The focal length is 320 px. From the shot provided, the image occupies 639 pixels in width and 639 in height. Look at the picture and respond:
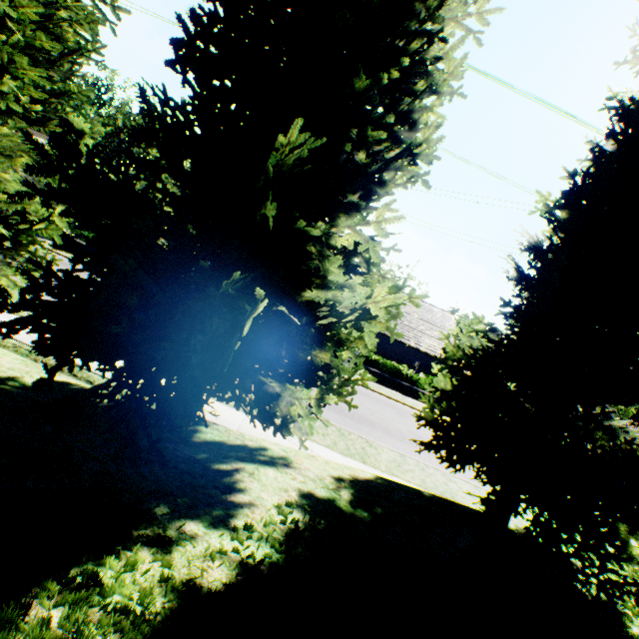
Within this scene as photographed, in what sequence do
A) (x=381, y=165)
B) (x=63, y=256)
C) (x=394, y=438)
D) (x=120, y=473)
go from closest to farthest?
(x=120, y=473) → (x=381, y=165) → (x=394, y=438) → (x=63, y=256)

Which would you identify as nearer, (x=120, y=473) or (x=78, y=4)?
(x=120, y=473)

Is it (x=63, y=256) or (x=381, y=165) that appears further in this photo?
(x=63, y=256)

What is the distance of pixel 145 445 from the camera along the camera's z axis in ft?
13.7

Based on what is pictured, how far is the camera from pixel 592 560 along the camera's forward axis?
155 inches

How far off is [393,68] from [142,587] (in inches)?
218

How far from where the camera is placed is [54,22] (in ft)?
17.2

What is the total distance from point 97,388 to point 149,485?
2040 mm

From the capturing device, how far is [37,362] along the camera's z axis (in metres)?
6.41

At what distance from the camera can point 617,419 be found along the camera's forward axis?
5238mm

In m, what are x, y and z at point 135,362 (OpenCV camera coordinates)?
(-2.30, 0.54, 3.99)

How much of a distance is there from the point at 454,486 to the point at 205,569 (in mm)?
8864

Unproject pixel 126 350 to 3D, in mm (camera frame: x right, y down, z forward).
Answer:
(-2283, 372, 3775)

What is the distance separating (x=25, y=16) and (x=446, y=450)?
9.19 metres

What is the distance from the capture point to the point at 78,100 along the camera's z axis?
5.61 metres

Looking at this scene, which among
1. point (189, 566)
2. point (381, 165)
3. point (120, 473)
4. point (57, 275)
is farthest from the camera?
point (381, 165)

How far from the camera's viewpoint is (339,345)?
11.0 ft

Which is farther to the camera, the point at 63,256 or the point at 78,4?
the point at 63,256

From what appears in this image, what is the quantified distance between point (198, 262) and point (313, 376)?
7.67 ft

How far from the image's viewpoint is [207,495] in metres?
3.53

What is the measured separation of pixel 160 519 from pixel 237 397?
4.14 feet

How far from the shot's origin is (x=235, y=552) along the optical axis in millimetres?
2848

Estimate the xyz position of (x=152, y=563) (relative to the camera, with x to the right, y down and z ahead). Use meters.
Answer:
(-1.28, 1.87, 2.45)
